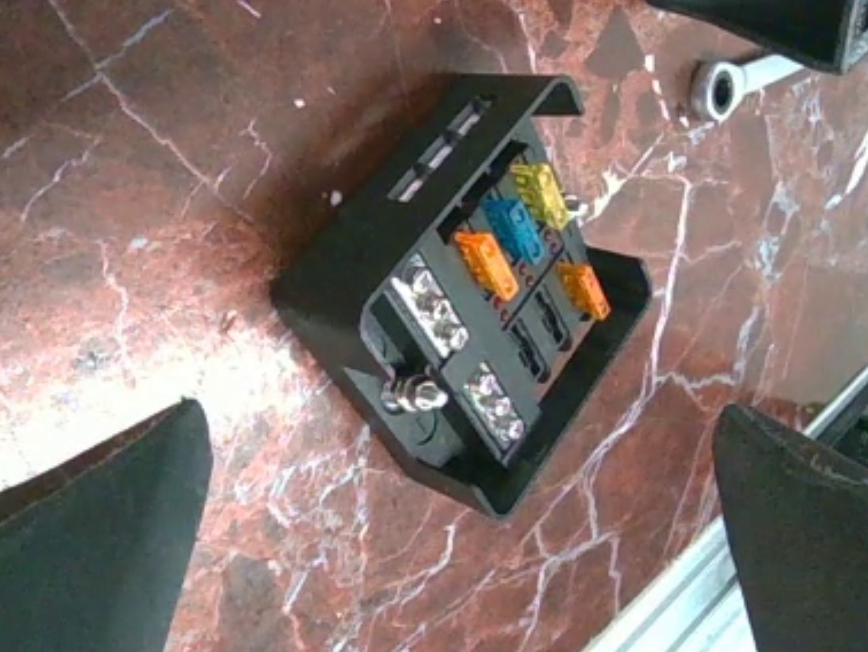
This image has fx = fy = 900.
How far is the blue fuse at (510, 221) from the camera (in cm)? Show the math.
Physical size ≈ 1.8 cm
Opposite edges: (499, 199), (531, 262)
Apparent size = √((531 − 499)² + (262 − 199)²) = 71 px
Distance from the camera = focal length × physical size ÷ apparent size = 900 × 1.8 ÷ 71 = 22.8 cm
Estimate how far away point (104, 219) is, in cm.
17.6
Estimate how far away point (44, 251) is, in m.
0.17
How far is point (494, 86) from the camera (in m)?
0.23
